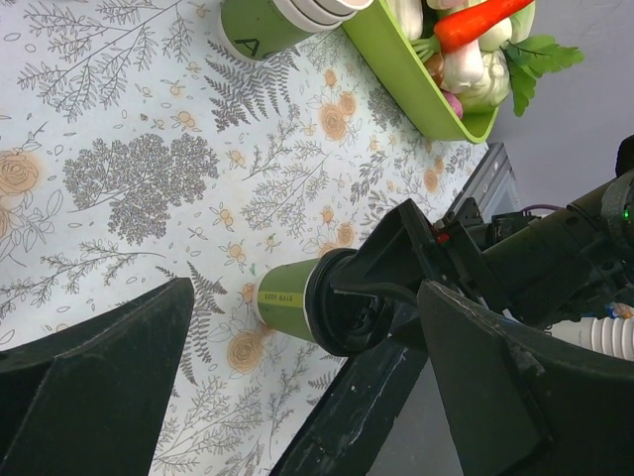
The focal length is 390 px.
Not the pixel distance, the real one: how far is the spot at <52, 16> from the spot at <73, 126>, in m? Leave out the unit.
0.083
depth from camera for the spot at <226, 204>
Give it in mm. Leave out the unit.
377
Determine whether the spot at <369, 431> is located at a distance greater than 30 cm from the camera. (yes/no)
yes
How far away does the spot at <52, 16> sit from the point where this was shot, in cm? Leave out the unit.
29.0
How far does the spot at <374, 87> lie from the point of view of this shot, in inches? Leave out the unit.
21.4
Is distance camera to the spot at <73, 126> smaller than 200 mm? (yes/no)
no
